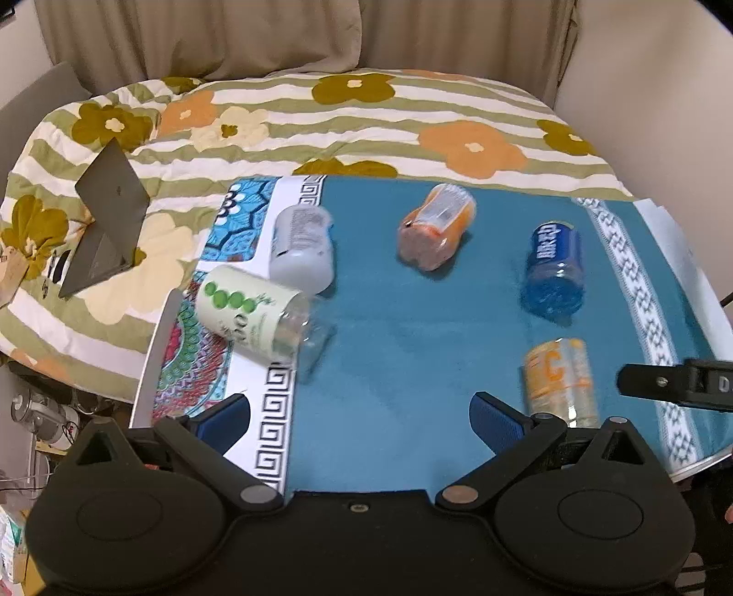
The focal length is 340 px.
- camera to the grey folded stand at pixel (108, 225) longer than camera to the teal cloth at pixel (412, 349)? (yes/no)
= Yes.
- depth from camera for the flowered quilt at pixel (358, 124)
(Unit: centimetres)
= 83
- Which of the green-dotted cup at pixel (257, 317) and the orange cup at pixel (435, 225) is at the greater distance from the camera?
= orange cup
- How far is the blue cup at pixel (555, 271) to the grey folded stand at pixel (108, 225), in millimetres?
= 752
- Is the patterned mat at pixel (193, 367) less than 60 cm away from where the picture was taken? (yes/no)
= Yes.
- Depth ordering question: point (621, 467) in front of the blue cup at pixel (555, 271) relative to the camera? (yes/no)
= Yes.
